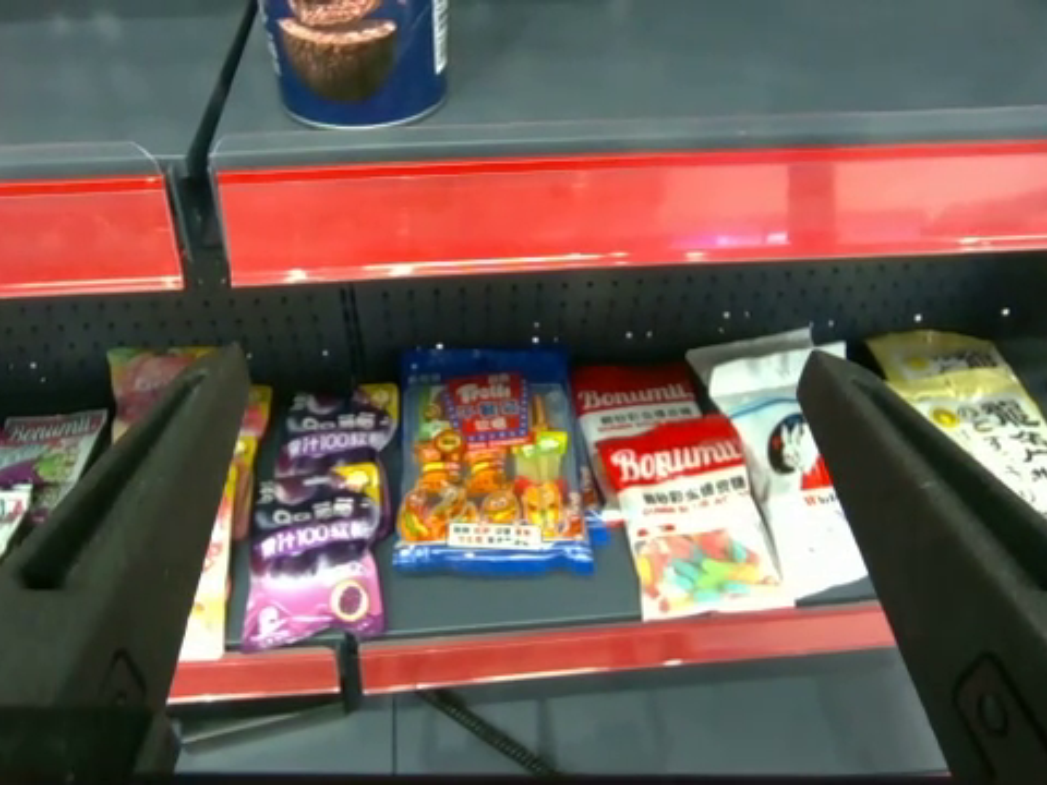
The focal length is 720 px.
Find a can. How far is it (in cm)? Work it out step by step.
Pixel: (356, 46)
Endpoints: (273, 64), (446, 64)
Apparent size = 446 − 273 = 173 px
Real size ≈ 6.1 cm
Distance from the camera = focal length × real size / apparent size = 720 × 6.1 / 173 = 25.4 cm
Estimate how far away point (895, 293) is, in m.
0.712
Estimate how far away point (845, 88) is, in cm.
28.0
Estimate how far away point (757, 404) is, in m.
0.642
